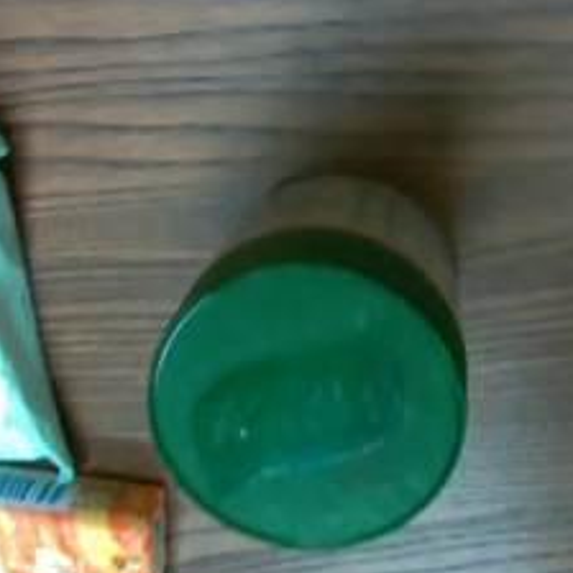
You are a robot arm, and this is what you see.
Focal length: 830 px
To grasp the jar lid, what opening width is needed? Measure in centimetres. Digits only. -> 6.3
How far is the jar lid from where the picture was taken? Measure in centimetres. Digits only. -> 16.4
